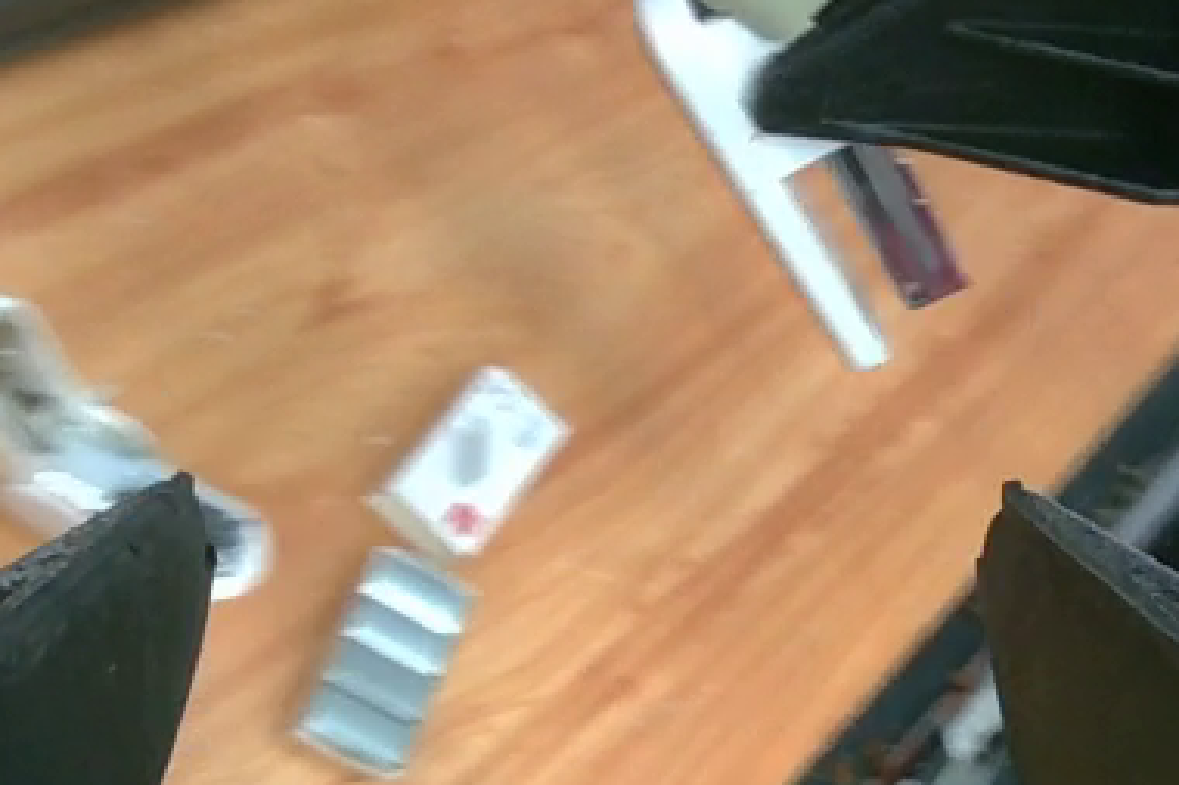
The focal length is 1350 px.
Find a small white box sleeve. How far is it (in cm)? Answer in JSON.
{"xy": [473, 463], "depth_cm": 38.6}
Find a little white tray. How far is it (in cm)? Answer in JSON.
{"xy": [32, 414], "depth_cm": 30.9}
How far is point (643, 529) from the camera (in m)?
0.43
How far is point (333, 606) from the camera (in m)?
0.37
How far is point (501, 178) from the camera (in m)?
0.45
